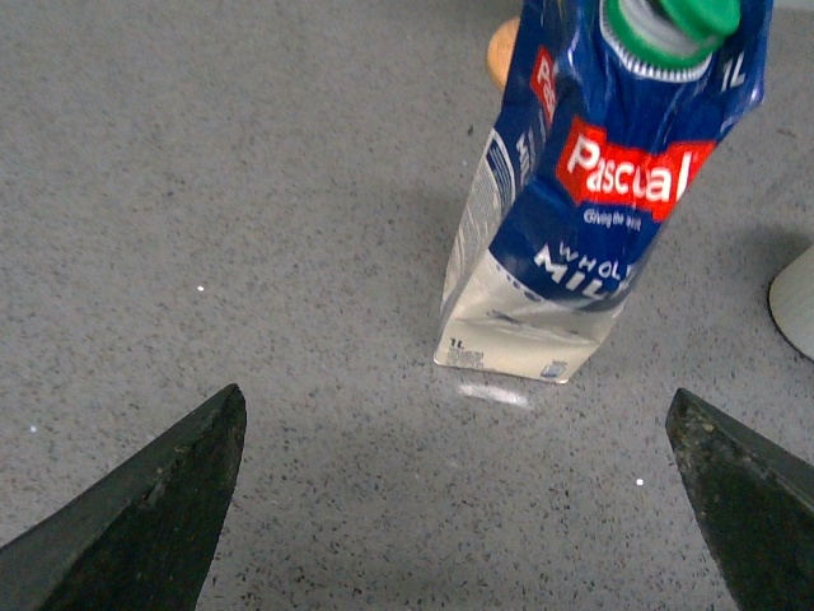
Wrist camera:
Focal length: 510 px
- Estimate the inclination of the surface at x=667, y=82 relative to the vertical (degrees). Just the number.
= 29
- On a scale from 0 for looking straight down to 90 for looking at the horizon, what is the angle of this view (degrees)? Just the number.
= 31
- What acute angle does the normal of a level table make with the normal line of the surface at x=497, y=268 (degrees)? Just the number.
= 86
